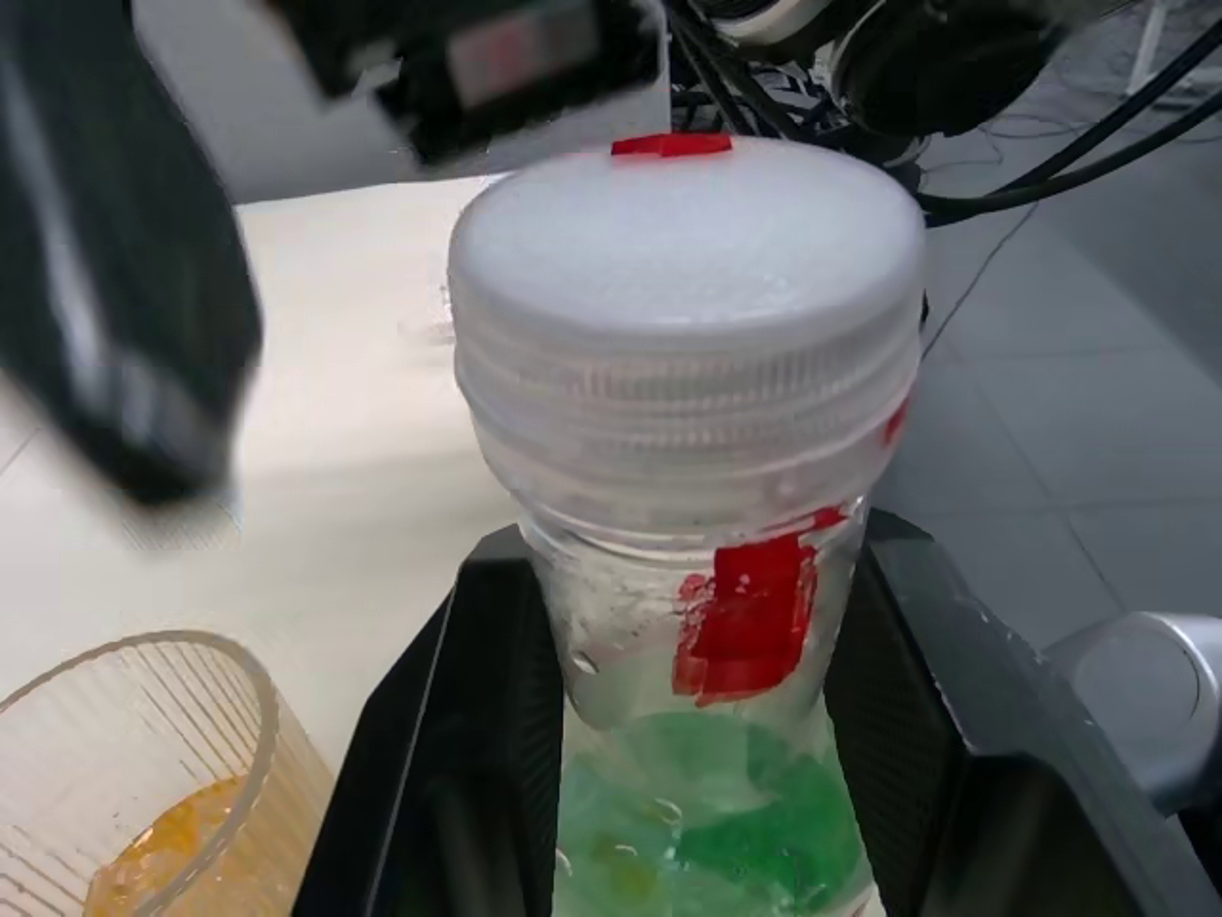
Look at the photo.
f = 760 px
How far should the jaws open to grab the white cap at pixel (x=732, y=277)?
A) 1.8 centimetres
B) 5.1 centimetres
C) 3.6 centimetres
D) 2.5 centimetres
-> C
